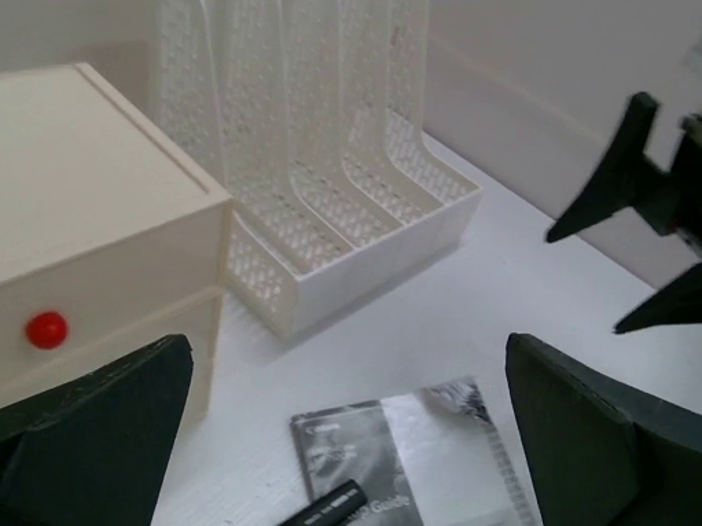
Prompt: Tell me the along-axis distance from the gripper's tips to the red round knob. Roughly is fine.
Response: approximately 7 centimeters

Prompt: Should you shift left or right to be lined up with the booklet?
Response: right

Prompt: How far in front of the tool tip does the booklet sit along the approach axis, ignoring sideways offset? Roughly is fine.
Response: approximately 12 centimeters

Prompt: Sideways move to line up with the red round knob, please. Roughly is fine.
Response: left 15 centimeters

